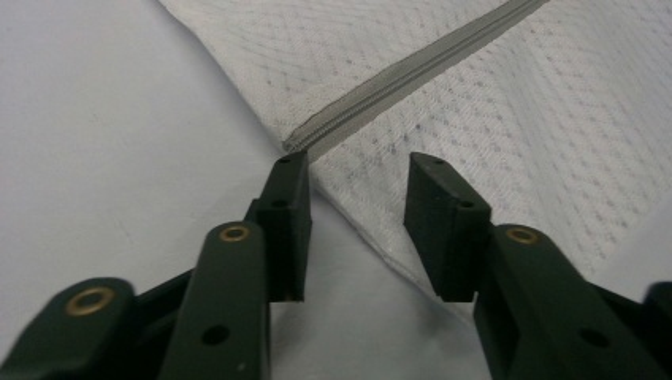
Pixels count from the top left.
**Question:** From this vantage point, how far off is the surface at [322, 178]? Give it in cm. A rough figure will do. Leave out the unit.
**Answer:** 10

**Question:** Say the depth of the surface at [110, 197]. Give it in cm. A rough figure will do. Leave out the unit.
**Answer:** 11

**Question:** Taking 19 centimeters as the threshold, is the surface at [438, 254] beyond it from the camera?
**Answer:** no

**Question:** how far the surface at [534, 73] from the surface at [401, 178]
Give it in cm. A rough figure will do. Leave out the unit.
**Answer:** 9

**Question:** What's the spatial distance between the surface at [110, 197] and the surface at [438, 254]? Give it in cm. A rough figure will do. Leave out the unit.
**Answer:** 11

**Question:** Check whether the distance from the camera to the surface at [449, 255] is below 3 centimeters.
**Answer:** no

